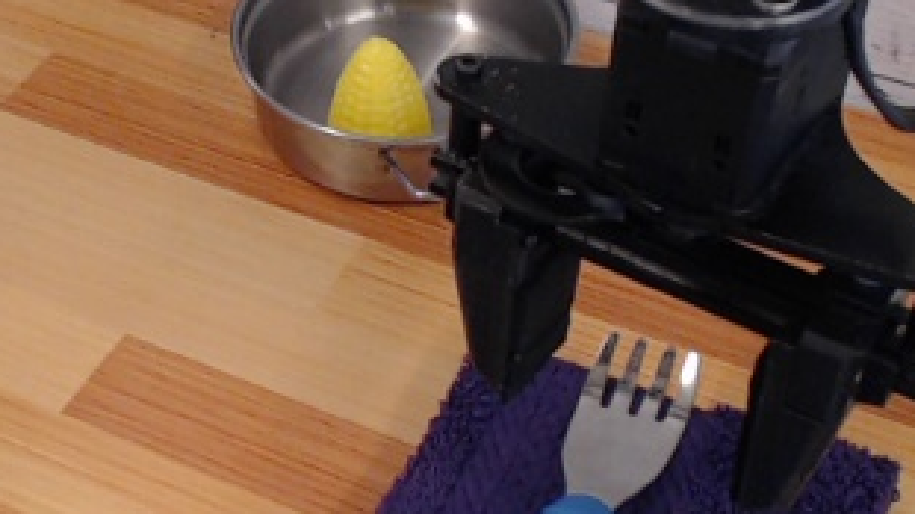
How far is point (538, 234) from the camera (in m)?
0.331
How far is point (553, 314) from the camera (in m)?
0.364
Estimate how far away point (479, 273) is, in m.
0.340
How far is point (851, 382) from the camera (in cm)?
30.5
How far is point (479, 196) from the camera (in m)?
0.330
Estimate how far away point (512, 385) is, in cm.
35.9
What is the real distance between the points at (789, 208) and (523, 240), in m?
0.050
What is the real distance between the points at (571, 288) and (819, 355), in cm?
7.3
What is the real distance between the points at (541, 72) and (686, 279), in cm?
4.6
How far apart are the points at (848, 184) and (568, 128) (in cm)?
4.9
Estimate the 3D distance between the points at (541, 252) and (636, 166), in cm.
4.0
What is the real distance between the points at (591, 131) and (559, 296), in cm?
5.3
